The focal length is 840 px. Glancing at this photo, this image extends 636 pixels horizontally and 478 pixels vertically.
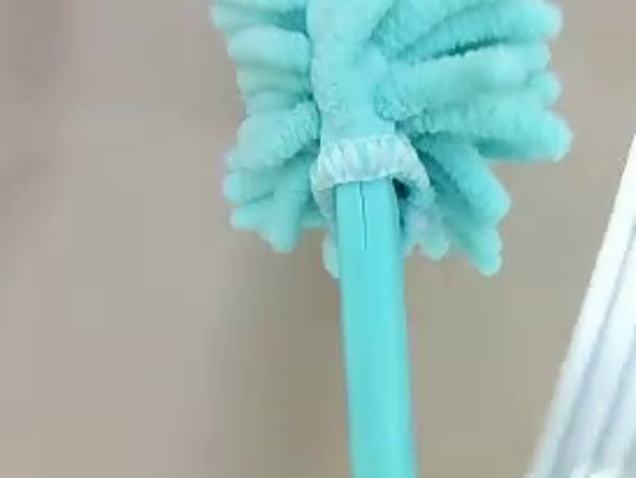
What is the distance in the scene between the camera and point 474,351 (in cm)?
46.9

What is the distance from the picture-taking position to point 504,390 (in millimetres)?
471

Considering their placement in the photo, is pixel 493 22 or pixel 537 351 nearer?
pixel 493 22

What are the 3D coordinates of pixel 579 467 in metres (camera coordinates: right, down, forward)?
(0.201, 0.173, 0.609)

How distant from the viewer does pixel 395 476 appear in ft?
0.389

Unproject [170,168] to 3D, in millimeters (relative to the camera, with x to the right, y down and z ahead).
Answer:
(-80, -39, 456)

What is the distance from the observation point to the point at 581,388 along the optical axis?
0.608 metres

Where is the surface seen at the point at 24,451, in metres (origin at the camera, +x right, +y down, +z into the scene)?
(-0.172, 0.120, 0.461)

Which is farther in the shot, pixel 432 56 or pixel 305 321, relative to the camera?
pixel 305 321

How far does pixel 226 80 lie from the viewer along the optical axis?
455 mm

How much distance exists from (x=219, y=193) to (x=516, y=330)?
7.23 inches

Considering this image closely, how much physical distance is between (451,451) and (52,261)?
0.252 metres

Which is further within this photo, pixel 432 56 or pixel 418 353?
pixel 418 353

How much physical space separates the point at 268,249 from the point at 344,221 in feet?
1.117

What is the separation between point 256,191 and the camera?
0.136 m

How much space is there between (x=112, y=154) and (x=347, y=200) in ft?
1.166

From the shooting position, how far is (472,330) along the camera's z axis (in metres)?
0.469

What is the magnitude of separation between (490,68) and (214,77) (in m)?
0.346

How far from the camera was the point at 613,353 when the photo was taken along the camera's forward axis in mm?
608

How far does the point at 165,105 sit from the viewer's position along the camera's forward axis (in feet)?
1.492

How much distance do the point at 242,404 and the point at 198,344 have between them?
4.2 centimetres
